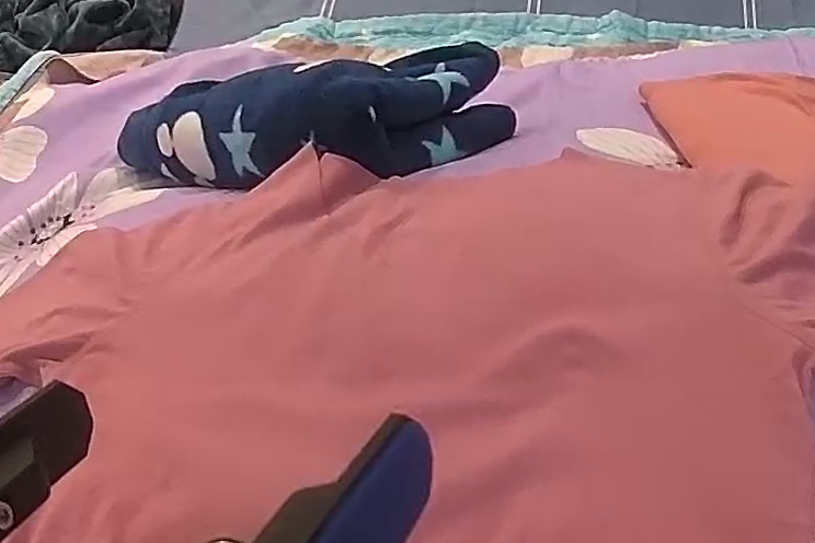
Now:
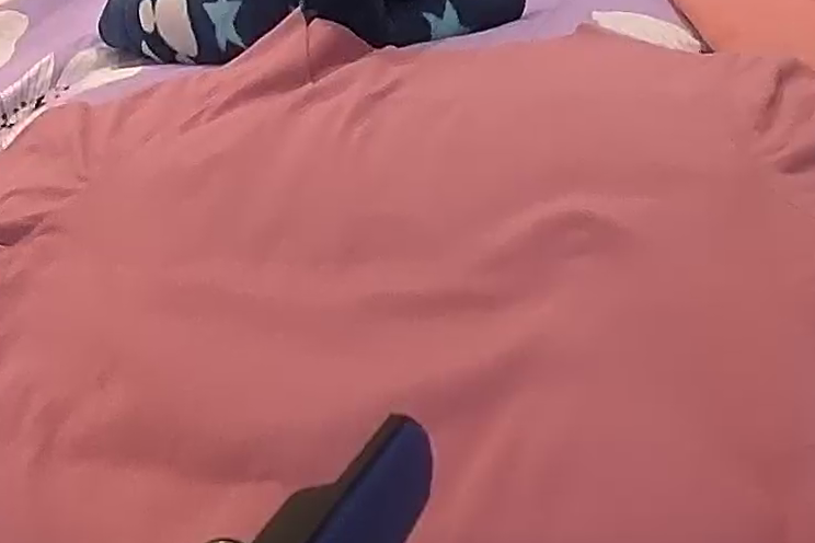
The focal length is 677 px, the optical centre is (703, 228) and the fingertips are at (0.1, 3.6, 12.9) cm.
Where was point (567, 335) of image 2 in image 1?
[566, 437]
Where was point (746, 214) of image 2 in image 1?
[714, 323]
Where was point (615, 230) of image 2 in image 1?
[603, 344]
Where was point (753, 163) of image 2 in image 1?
[720, 276]
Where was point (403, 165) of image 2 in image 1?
[416, 292]
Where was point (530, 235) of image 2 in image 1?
[529, 351]
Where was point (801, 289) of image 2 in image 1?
[763, 388]
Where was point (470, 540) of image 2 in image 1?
out of view
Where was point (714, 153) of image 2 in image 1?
[687, 268]
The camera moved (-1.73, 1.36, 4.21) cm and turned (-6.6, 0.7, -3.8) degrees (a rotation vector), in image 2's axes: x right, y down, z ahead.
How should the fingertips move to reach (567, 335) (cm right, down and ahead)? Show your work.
In image 1: (566, 437)
Lens distortion: too large to triangulate
Estimated depth ≈ 22.3 cm
Right of the camera = (x - centre x) * depth / focal length = (567 - 703) * 22.3 / 677 = -4.5 cm
Down from the camera = (y - centre y) * depth / focal length = (335 - 228) * 22.3 / 677 = 3.5 cm
Offset = (right, down, depth) - fingertips = (-4.5, 3.5, 22.3) - (0.1, 3.6, 12.9) = (-4.6, -0.1, 9.4) cm
Would closing now pinch that exact spot? no
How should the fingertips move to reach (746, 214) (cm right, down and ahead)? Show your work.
In image 1: (714, 323)
Lens distortion: small
With the camera's turn undone = (714, 323) rotated by (6.6, -0.7, 3.8) degrees = (702, 245)
Shift in x = 702 - 746 = -44 px
Pixels from centre = 702 - 703 = -1 px
Depth = (focal length * move right - pixels from centre * move ahead) / shift = (677 * (-1.73) - (-1) * 4.21) / (-44) = (-1171.21 - (-4.21)) / (-44) = -1167 / (-44) = 26.5 cm
Right of the camera = (x - centre x) * depth / focal length = (746 - 703) * 26.5 / 677 = 1.7 cm
Down from the camera = (y - centre y) * depth / focal length = (214 - 228) * 26.5 / 677 = -0.5 cm
Offset = (right, down, depth) - fingertips = (1.7, -0.5, 26.5) - (0.1, 3.6, 12.9) = (1.6, -4.1, 13.6) cm
Would closing now pinch that exact spot? no
